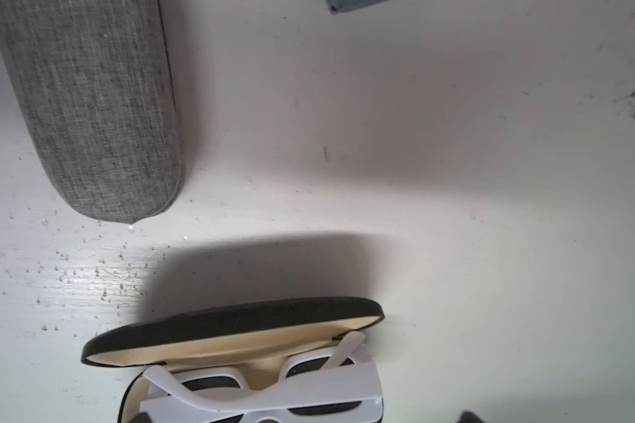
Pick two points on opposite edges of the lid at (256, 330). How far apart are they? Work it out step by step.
Real span ≈ 15.6 cm
Edges: (81, 357), (382, 311)
Span in the image = √((382 − 81)² + (357 − 311)²) = 304 px
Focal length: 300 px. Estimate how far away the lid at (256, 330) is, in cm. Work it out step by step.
Distance from the camera = focal length × real span / span in the image = 300 × 15.6 / 304 = 15.4 cm
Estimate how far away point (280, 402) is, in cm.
16.3
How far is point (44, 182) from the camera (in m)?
0.163
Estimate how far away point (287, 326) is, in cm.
16.3
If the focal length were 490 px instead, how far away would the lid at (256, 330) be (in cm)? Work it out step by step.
Distance from the camera = focal length × real span / span in the image = 490 × 15.6 / 304 = 25.1 cm
